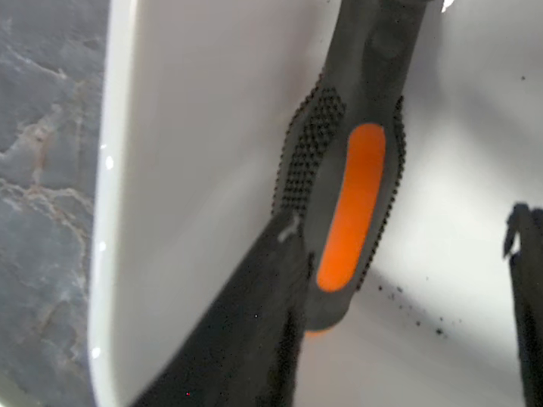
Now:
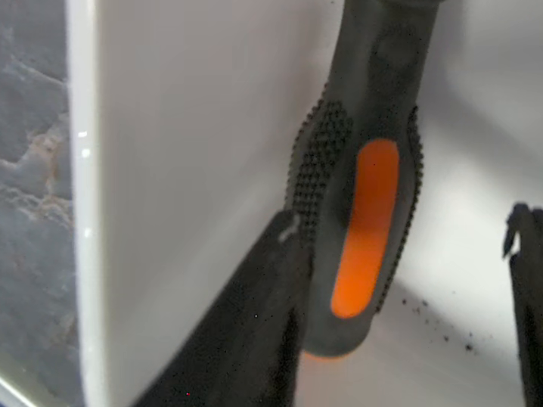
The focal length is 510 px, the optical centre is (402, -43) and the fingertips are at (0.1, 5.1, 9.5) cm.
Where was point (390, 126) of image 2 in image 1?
[379, 113]
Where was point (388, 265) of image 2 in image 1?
[369, 245]
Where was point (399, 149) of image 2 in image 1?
[386, 135]
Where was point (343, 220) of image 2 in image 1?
[332, 200]
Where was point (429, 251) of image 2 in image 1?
[406, 237]
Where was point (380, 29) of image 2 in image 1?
[374, 22]
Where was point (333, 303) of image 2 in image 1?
[318, 279]
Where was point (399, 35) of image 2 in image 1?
[391, 29]
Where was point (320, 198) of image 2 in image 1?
[312, 177]
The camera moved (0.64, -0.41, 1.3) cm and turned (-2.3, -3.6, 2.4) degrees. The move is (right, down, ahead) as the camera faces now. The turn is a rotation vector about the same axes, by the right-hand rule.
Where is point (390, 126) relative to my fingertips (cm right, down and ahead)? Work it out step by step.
Match in image 1: (379, 113)
Lens distortion: small
Without the rotation = (379, 113) rotated by (2.3, 3.6, -2.4) degrees = (417, 91)
Disparity in y = 91 - 126 = -35 px
Pixels from centre = 91 - (-43) = 134 px
Depth = (focal length × move down - pixels from centre × move ahead) / disparity = (510 × (-0.41) - 134 × 1.3) / (-35) = (-209.1 - 174.2) / (-35) = -383.3 / (-35) = 11.0 cm
Right of the camera ≈ -0.2 cm
Down from the camera ≈ 3.4 cm
Offset = (right, down, depth) - fingertips = (-0.2, 3.4, 11.0) - (0.1, 5.1, 9.5) = (-0.3, -1.7, 1.5) cm
If I closed now, would that point be between the fingertips? no
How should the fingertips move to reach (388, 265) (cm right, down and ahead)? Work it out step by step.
Match in image 1: (369, 245)
Lens distortion: small
Without the rotation = (369, 245) rotated by (2.3, 3.6, -2.4) degrees = (413, 219)
Disparity in y = 219 - 265 = -46 px
Pixels from centre = 219 - (-43) = 262 px
Depth = (focal length × move down - pixels from centre × move ahead) / disparity = (510 × (-0.41) - 262 × 1.3) / (-46) = (-209.1 - 340.6) / (-46) = -549.7 / (-46) = 12.0 cm
Right of the camera ≈ -0.3 cm
Down from the camera ≈ 6.8 cm
Offset = (right, down, depth) - fingertips = (-0.3, 6.8, 12.0) - (0.1, 5.1, 9.5) = (-0.4, 1.7, 2.5) cm
If I closed now, would that point be between the fingertips? no
